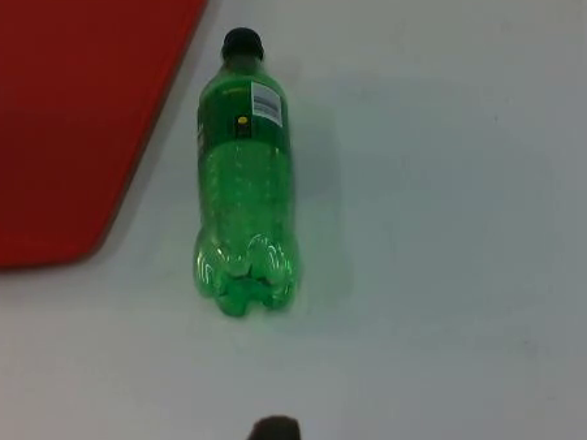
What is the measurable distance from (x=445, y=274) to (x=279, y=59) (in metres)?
0.253

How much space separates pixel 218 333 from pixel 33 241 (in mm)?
147

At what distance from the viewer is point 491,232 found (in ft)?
1.652

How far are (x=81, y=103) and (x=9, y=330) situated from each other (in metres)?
0.207

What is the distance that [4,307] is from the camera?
49.6 cm

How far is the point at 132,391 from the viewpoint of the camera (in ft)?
1.468

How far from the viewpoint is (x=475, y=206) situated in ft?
1.707

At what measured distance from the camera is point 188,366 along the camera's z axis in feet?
1.492

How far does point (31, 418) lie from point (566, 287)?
0.316 metres

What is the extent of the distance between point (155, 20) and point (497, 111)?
0.301m

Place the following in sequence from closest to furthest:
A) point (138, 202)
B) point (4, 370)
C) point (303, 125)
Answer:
point (4, 370) → point (138, 202) → point (303, 125)

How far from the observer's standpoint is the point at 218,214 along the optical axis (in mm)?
477

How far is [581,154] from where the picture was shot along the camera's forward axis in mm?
545

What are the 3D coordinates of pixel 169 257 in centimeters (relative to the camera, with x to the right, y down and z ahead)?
(-7.9, 2.4, 51.3)

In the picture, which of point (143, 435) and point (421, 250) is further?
point (421, 250)

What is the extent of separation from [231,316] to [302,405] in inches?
2.97

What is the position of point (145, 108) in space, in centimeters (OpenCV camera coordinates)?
(-11.1, -8.4, 61.1)

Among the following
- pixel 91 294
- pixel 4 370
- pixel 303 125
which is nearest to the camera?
pixel 4 370

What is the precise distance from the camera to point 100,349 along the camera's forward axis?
0.469 m

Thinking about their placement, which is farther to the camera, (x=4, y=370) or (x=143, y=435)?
(x=4, y=370)

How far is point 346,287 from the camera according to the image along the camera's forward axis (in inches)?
19.05

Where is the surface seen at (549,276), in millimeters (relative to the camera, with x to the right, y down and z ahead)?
(156, 34, 476)
